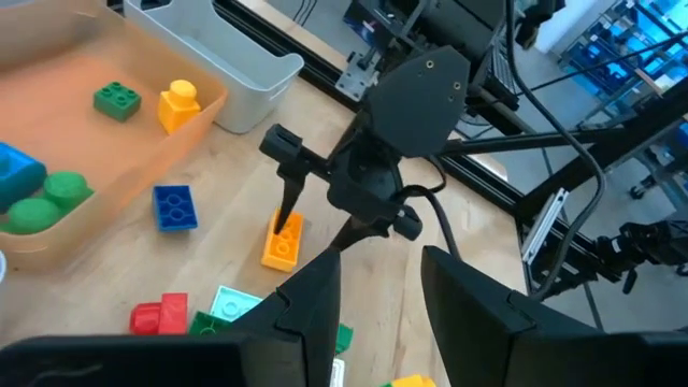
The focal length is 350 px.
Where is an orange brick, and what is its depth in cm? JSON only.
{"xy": [281, 254], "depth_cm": 35.8}
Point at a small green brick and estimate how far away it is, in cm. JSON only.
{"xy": [115, 98], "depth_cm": 36.2}
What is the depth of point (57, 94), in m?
0.356
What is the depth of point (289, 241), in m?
0.375
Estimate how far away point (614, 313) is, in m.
2.371
